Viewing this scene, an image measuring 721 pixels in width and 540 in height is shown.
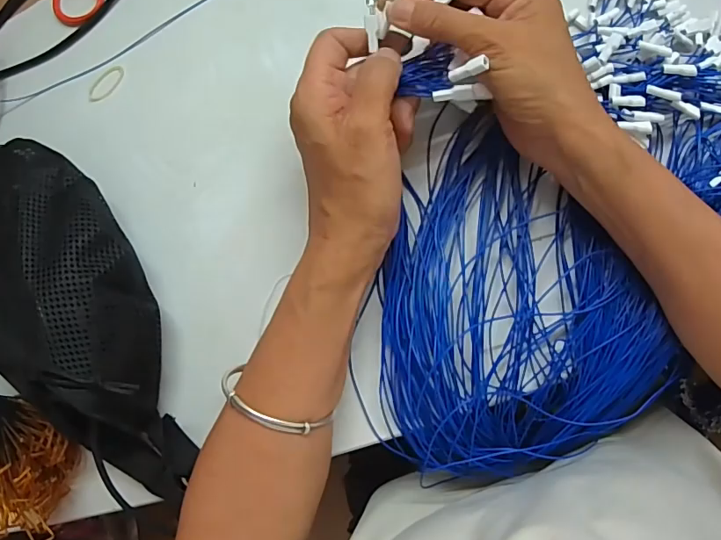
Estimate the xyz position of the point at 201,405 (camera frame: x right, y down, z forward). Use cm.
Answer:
(-10.6, 8.9, 34.1)

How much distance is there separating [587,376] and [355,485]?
333mm

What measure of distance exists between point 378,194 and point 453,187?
7.2 centimetres

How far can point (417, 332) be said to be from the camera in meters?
0.313

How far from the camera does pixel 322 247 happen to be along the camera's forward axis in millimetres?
270

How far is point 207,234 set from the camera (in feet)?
1.133

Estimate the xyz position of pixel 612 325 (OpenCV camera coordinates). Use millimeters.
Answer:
(145, 30, 288)

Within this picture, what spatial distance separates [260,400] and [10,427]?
211 mm

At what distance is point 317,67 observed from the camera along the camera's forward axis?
266mm

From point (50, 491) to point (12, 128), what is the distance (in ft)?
0.963

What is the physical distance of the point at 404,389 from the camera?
317 mm

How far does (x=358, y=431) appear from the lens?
0.322 meters

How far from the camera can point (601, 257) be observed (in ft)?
0.951

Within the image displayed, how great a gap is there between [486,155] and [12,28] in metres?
0.430

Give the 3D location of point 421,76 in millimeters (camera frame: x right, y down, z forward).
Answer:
(32, -104, 274)

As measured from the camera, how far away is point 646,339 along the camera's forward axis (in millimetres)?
285

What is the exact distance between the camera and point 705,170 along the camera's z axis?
280mm
